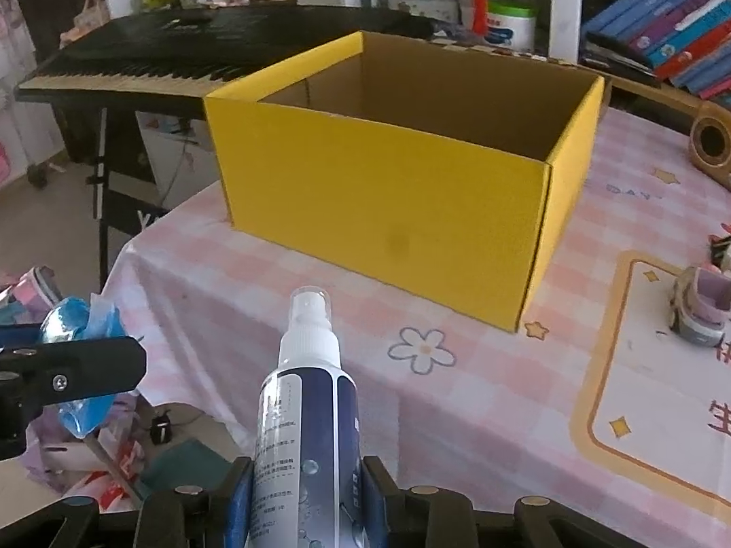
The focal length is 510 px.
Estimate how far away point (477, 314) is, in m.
0.305
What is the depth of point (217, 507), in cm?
9.9
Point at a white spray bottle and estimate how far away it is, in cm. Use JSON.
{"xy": [305, 507], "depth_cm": 11.4}
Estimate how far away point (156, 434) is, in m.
1.140
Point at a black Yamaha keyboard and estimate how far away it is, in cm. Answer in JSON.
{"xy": [157, 63], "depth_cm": 78.7}
